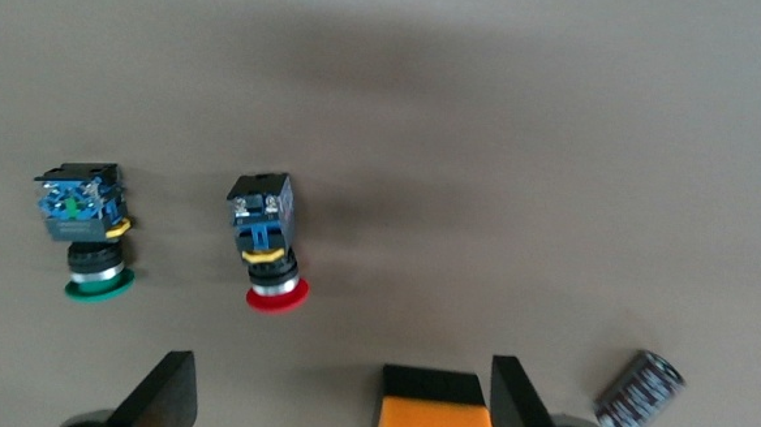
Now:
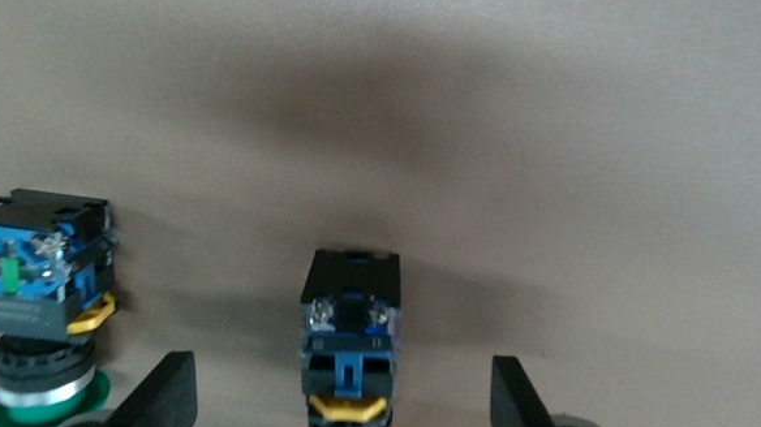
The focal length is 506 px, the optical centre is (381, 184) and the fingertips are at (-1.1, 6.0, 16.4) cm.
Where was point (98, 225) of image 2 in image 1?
[113, 178]
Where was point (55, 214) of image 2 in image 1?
[89, 172]
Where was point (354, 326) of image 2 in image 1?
[258, 210]
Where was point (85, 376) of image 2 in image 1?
[119, 265]
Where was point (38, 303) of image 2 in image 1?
[88, 221]
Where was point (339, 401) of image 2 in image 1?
[257, 252]
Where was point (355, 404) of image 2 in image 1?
[266, 252]
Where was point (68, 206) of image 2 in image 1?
[95, 168]
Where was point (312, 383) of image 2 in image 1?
[242, 244]
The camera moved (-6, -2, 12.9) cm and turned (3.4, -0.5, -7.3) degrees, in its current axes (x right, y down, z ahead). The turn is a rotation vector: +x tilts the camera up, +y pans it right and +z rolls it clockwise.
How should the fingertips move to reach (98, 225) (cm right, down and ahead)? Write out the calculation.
Match in image 1: (113, 178)
Lens distortion: small
With the camera's turn undone = (113, 178) rotated by (-3.4, 0.5, 7.3) degrees = (120, 174)
Shift in y = 174 - 225 = -51 px
Pixels from centre = 174 - 184 = -10 px
Depth = (focal length × move down - pixels from centre × move ahead) / shift = (506 × (-2) - (-10) × 12.9) / (-51) = (-1012 - (-129)) / (-51) = -883 / (-51) = 17.3 cm
Right of the camera = (x - centre x) × depth / focal length = (98 - 381) × 17.3 / 506 = -9.7 cm
Down from the camera = (y - centre y) × depth / focal length = (225 - 184) × 17.3 / 506 = 1.4 cm
From the fingertips = (right, down, depth) - fingertips = (-9.7, 1.4, 17.3) - (-1.1, 6.0, 16.4) = (-8.6, -4.6, 0.9) cm
Would closing now pinch that exact spot? no
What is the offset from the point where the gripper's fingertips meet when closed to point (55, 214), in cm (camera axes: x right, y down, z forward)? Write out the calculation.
Match in image 1: (89, 172)
Lens distortion: small
With the camera's turn undone = (89, 172) rotated by (-3.4, 0.5, 7.3) degrees = (97, 165)
Shift in y = 165 - 214 = -49 px
Pixels from centre = 165 - 184 = -19 px
Depth = (focal length × move down - pixels from centre × move ahead) / shift = (506 × (-2) - (-19) × 12.9) / (-49) = (-1012 - (-245.1)) / (-49) = -766.9 / (-49) = 15.7 cm
Right of the camera ≈ -10.3 cm
Down from the camera ≈ 0.9 cm
From the fingertips = (right, down, depth) - fingertips = (-10.3, 0.9, 15.7) - (-1.1, 6.0, 16.4) = (-9.2, -5.1, -0.7) cm
Would closing now pinch that exact spot? no
